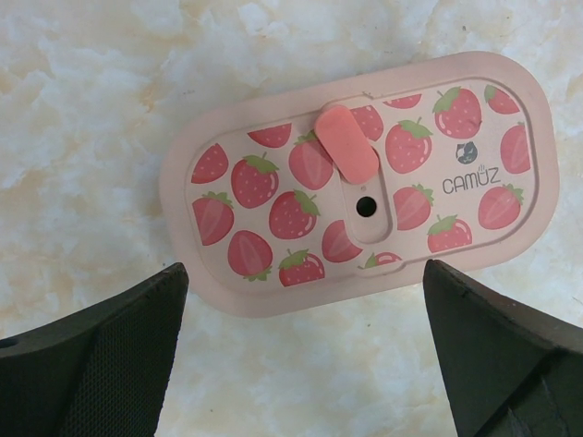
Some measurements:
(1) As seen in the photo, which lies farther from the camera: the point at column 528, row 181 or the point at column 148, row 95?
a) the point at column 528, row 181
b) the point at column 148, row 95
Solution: b
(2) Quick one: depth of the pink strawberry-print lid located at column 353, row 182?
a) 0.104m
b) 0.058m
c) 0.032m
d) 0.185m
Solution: d
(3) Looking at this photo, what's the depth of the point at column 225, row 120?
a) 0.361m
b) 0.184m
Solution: b
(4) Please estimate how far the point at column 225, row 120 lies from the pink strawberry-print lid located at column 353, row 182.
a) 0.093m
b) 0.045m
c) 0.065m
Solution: c
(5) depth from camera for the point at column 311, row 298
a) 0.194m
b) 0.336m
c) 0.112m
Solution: a
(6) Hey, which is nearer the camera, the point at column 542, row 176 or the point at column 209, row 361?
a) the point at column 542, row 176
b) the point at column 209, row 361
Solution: a
